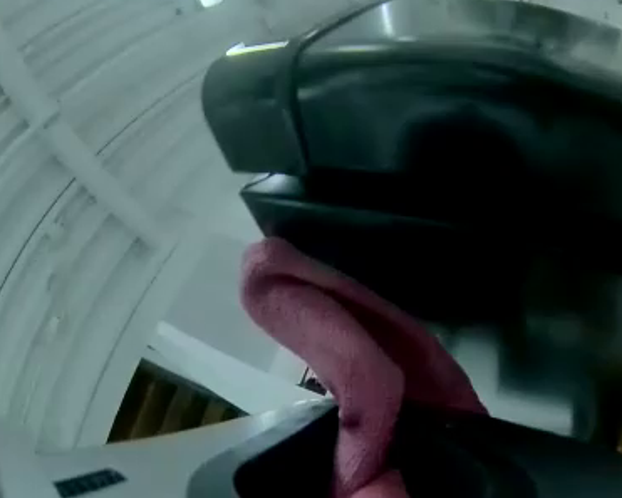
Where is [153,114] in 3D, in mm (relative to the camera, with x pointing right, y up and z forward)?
(-1041, 874, 1490)

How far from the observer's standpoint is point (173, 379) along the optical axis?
1656mm

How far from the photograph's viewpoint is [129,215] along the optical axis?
1.511 metres

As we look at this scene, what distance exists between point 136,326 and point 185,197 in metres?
0.920

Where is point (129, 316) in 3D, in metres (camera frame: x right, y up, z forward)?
(-1.149, -0.386, 1.436)

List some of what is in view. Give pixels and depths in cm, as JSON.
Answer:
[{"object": "red cloth", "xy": [351, 366], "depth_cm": 8.9}]

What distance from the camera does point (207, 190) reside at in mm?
1801

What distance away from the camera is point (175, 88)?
154.0cm

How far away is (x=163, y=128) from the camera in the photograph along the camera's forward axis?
62.15 inches

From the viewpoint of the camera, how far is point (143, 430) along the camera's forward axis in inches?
59.00

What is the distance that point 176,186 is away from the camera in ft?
5.721

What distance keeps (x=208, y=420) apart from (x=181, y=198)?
1.642 meters

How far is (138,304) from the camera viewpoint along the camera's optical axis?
4.848 ft
